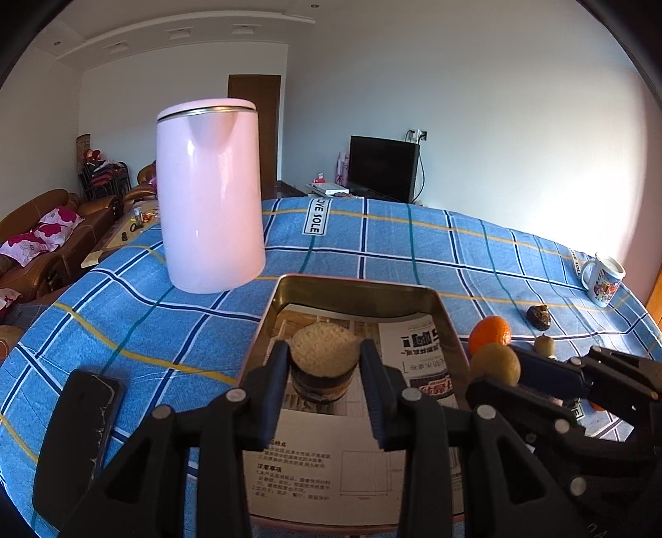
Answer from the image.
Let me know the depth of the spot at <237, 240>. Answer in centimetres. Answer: ~27.3 centimetres
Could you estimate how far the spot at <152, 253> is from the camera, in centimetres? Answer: ~30.2 centimetres
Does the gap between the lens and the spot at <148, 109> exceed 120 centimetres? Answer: Yes
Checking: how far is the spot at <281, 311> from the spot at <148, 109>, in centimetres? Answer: ~429.1 centimetres
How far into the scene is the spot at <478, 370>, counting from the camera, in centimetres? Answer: ~9.2 centimetres
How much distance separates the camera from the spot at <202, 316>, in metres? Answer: ~0.236 metres
